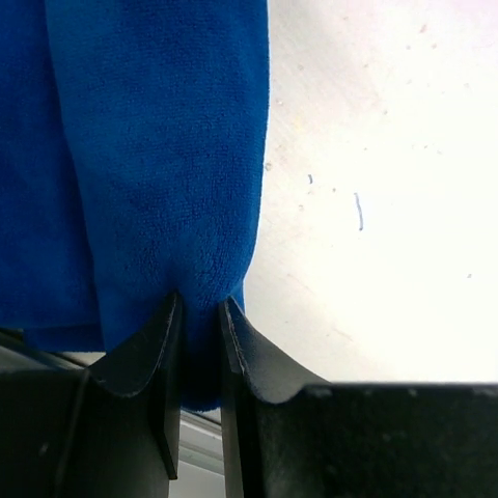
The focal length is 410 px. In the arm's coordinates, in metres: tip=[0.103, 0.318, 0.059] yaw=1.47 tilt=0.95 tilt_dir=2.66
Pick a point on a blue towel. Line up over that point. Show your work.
Blue towel: at (109, 118)
Going straight down, the gripper lands at: (153, 291)
Offset right in the image ≈ -0.033 m
Offset up in the image ≈ 0.064 m
Image right, in the arm's axes = (cos(yaw), sin(yaw)) = (cos(1.47), sin(1.47)) = (0.101, 0.995)
Image up, in the arm's axes = (-sin(yaw), cos(yaw)) = (-0.995, 0.101)
Move = offset right * image right + offset up * image up = -0.033 * (0.101, 0.995) + 0.064 * (-0.995, 0.101) = (-0.067, -0.026) m
Goal = tip + move = (0.103, 0.318) + (-0.067, -0.026) = (0.036, 0.292) m
Length of the move = sqrt((-0.067)^2 + (-0.026)^2) = 0.072 m
Lined up before the move (within 0.02 m)? 0.072 >= 0.02, so no
